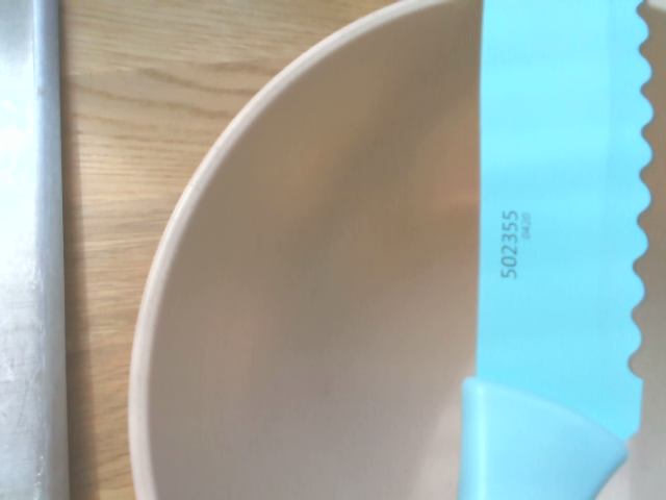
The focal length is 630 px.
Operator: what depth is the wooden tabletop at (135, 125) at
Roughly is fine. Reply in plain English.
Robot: Around 24 cm.
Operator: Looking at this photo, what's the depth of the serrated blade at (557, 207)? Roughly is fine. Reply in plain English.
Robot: Roughly 13 cm from the viewpoint.
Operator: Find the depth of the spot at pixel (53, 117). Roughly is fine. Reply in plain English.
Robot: About 23 cm.
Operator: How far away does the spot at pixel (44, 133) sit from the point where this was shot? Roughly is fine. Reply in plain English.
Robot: 23 cm, roughly.
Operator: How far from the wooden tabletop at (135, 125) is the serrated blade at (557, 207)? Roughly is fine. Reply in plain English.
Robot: I get 16 cm.
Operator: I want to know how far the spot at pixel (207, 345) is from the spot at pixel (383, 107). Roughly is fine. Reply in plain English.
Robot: My estimate is 8 cm.
